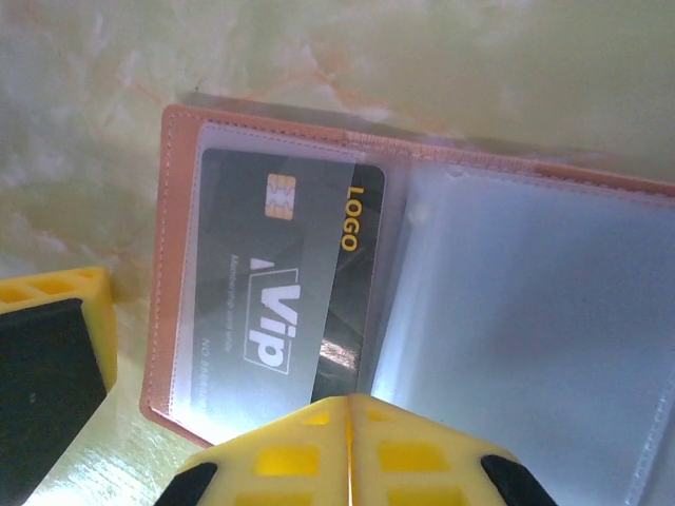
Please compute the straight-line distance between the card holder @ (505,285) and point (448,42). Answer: Estimated: 5.7 centimetres.
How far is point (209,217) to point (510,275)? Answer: Looks like 8.5 centimetres.
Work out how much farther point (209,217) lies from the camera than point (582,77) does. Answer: 4.0 centimetres farther.
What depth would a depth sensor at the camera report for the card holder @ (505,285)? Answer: Close to 9.3 centimetres.
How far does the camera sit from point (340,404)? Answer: 8.4 centimetres or so.
